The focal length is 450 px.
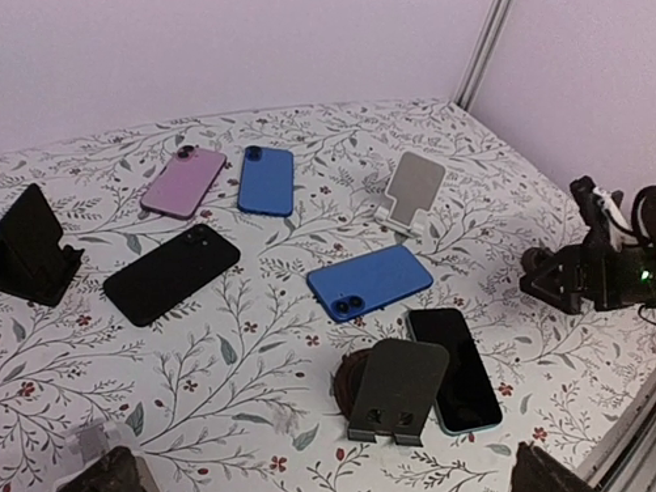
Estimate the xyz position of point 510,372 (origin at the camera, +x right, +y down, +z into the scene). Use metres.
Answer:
(0.203, 0.140, 0.457)

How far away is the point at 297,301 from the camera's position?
1.532ft

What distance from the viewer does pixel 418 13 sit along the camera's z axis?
0.768m

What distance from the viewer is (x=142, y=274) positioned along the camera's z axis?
437 millimetres

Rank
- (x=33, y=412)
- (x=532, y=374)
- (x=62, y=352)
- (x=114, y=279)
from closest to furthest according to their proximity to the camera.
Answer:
(x=33, y=412) → (x=62, y=352) → (x=114, y=279) → (x=532, y=374)

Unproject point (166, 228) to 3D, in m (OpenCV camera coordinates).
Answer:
(-0.188, -0.021, 0.498)

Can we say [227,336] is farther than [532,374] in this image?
No

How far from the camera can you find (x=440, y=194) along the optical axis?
676 mm

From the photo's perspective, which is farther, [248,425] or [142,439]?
[248,425]

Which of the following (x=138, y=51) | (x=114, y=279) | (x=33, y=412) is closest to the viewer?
(x=33, y=412)

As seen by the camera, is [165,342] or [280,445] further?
[165,342]

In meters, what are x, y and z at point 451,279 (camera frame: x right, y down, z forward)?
(0.154, 0.042, 0.543)

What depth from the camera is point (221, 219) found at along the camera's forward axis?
20.88 inches

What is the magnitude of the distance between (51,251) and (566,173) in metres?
0.904

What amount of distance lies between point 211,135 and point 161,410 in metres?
0.439

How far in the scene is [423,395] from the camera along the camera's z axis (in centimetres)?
36.0

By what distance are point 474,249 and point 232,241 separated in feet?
1.074

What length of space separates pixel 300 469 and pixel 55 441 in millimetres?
208

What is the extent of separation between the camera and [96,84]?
1.807 ft

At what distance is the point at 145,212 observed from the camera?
0.509 m

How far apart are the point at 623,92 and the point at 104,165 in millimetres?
889

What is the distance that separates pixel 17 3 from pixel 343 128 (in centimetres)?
55.0

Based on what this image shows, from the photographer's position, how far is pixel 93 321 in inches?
15.34
